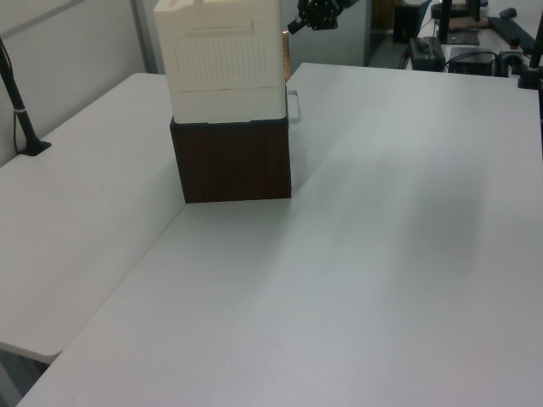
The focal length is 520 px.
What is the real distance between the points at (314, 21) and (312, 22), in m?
0.004
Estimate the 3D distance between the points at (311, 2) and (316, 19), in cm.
3.7
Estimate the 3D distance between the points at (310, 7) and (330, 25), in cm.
6.4
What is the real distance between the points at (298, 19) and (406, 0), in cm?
24.2
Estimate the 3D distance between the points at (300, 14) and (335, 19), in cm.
8.8
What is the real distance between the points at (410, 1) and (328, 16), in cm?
19.3
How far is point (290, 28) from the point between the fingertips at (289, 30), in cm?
1.3
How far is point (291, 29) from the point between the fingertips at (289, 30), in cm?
1.3
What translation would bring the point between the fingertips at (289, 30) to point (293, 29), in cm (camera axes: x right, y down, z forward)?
0.7, 0.3, -1.4
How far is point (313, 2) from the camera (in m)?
1.124
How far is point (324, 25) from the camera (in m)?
1.172
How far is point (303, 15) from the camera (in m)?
1.145
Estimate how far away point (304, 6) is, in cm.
112.0
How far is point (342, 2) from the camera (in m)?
1.100
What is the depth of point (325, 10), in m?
1.140
